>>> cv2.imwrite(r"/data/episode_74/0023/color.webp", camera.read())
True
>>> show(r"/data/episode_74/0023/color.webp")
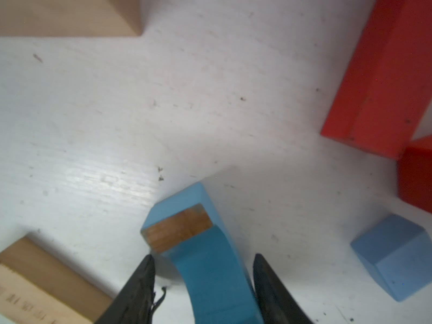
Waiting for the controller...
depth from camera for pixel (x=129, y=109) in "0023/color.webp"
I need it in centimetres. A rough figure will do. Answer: 8 cm
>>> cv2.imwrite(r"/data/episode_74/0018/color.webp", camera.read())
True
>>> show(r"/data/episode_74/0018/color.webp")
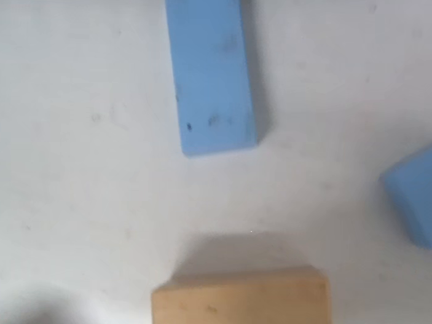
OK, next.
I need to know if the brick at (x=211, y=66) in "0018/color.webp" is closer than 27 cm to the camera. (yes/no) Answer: yes
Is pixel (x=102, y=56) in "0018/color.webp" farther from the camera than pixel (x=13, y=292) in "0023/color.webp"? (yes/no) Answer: yes
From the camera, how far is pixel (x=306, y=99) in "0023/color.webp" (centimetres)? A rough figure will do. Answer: 8 cm
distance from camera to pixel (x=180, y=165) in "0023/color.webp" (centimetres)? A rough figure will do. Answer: 9 cm
